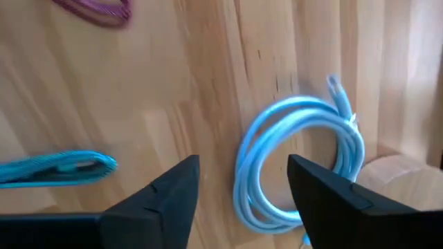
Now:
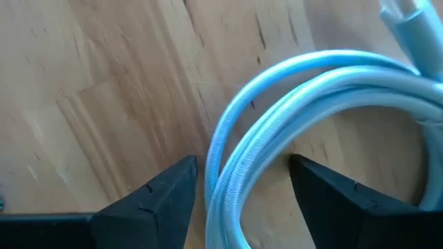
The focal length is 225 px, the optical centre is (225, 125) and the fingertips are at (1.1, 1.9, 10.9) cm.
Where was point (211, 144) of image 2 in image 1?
[244, 138]
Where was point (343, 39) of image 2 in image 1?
[311, 91]
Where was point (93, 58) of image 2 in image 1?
[192, 86]
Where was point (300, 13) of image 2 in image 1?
[295, 75]
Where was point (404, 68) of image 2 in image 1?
[334, 108]
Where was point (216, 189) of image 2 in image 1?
[244, 162]
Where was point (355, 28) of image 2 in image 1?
[316, 86]
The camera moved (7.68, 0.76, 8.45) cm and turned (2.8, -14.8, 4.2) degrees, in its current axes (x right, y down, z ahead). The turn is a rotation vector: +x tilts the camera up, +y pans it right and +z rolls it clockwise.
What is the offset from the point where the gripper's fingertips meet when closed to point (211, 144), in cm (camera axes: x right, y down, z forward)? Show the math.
In image 1: (244, 138)
Lens distortion: small
With the camera's turn undone = (244, 138) rotated by (-2.8, 14.8, -4.2) degrees = (307, 146)
Disparity in x = 307 - 211 = 96 px
Pixels from centre = 307 - 225 = 82 px
Depth = (focal length * move right - pixels from centre * move ahead) / disparity = (225 * 7.68 - 82 * 8.45) / 96 = (1728 - 692.9) / 96 = 1035.1 / 96 = 10.8 cm
Right of the camera = (x - centre x) * depth / focal length = (211 - 225) * 10.8 / 225 = -0.7 cm
Down from the camera = (y - centre y) * depth / focal length = (144 - 125) * 10.8 / 225 = 0.9 cm
Offset = (right, down, depth) - fingertips = (-0.7, 0.9, 10.8) - (1.1, 1.9, 10.9) = (-1.8, -1.0, -0.1) cm
Between the fingers? yes
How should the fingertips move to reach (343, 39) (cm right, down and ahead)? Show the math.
In image 1: (311, 91)
Lens distortion: small
With the camera's turn undone = (311, 91) rotated by (-2.8, 14.8, -4.2) degrees = (383, 89)
Disparity in y = 89 - 39 = 50 px
Pixels from centre = 89 - 125 = -36 px
Depth = (focal length * move down - pixels from centre * move ahead) / disparity = (225 * 0.76 - (-36) * 8.45) / 50 = (171 - (-304.2)) / 50 = 475.2 / 50 = 9.5 cm
Right of the camera = (x - centre x) * depth / focal length = (343 - 225) * 9.5 / 225 = 5.0 cm
Down from the camera = (y - centre y) * depth / focal length = (39 - 125) * 9.5 / 225 = -3.6 cm
Offset = (right, down, depth) - fingertips = (5.0, -3.6, 9.5) - (1.1, 1.9, 10.9) = (3.9, -5.5, -1.4) cm
Between the fingers? no
